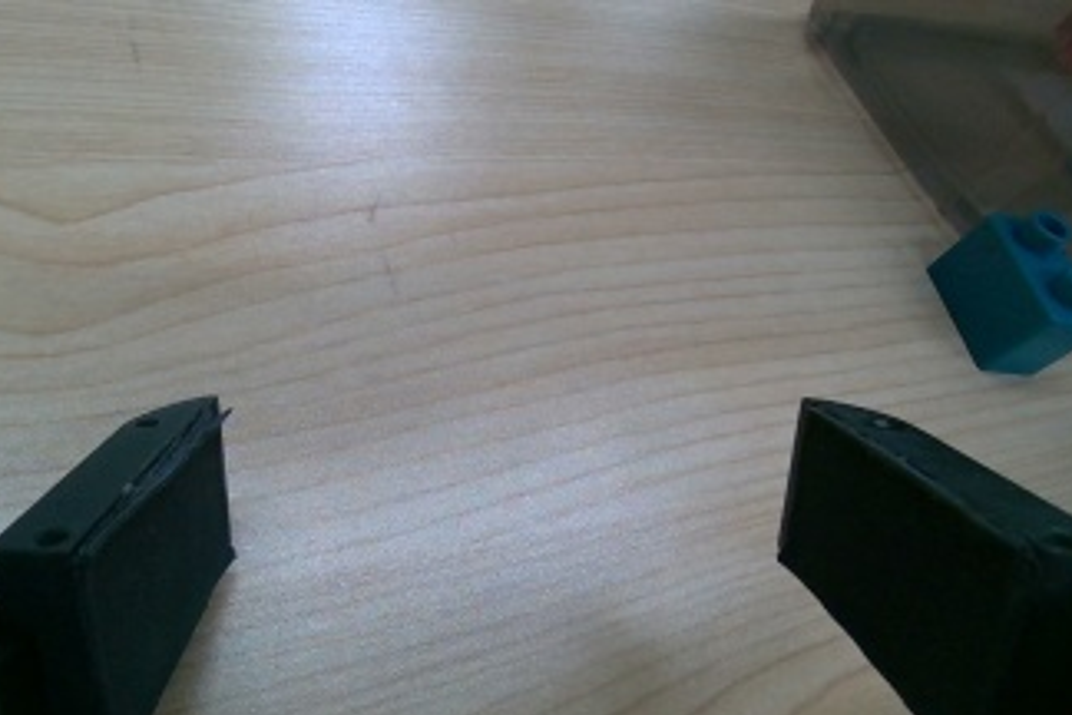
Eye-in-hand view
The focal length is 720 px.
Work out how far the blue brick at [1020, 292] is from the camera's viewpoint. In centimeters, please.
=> about 15.5 centimeters
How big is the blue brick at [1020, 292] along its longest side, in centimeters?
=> about 3.4 centimeters
